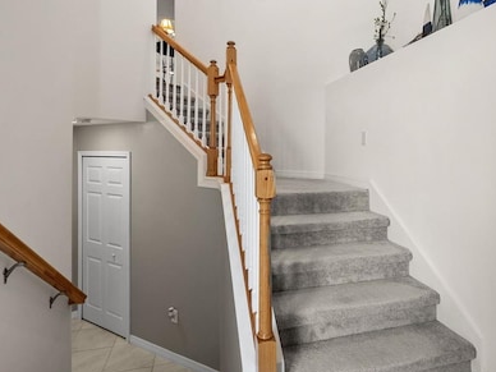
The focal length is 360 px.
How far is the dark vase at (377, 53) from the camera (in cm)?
299.9
